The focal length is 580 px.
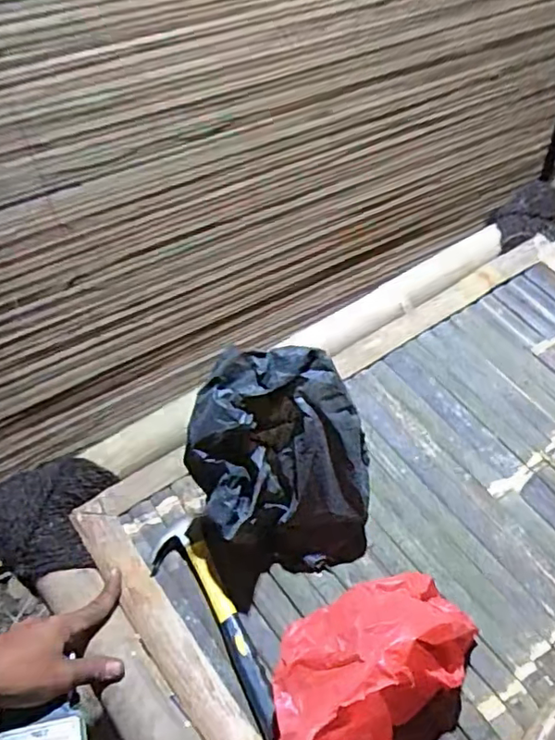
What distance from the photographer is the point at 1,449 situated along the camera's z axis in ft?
4.23

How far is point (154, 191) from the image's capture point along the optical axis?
1139 millimetres

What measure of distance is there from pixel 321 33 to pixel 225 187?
321 mm

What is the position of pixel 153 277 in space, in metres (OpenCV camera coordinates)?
(-0.244, -0.173, 1.256)

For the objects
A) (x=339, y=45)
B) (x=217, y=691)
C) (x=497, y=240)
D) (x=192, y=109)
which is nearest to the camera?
(x=217, y=691)

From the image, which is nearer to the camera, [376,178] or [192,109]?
[192,109]

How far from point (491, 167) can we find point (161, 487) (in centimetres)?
138.0

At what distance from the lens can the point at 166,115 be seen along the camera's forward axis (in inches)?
41.54

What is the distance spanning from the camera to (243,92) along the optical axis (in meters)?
1.15

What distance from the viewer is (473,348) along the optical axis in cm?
81.1

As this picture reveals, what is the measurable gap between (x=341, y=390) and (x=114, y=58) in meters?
0.69

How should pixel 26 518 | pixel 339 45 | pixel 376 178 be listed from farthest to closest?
1. pixel 376 178
2. pixel 339 45
3. pixel 26 518

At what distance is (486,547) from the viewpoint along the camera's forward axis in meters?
0.62

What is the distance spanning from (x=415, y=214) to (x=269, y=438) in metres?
1.19

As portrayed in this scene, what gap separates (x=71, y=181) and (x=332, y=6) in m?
0.56

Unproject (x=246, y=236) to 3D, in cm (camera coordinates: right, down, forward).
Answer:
(-5.9, -27.5, 133.6)

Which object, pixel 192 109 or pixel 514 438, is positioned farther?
pixel 192 109

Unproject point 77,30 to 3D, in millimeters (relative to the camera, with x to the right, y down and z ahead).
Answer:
(-271, -461, 941)

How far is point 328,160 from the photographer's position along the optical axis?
133.4 centimetres

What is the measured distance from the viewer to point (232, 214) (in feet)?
4.18

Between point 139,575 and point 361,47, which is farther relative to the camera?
point 361,47

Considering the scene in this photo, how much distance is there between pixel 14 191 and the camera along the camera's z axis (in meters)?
1.01

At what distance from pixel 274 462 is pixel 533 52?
1443 mm
